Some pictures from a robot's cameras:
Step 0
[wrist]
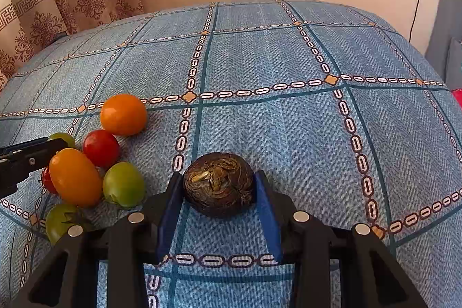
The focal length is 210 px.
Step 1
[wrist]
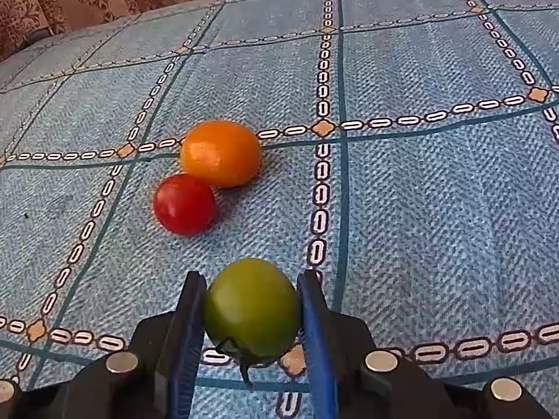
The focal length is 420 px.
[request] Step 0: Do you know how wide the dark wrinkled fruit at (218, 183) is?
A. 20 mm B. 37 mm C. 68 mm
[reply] B
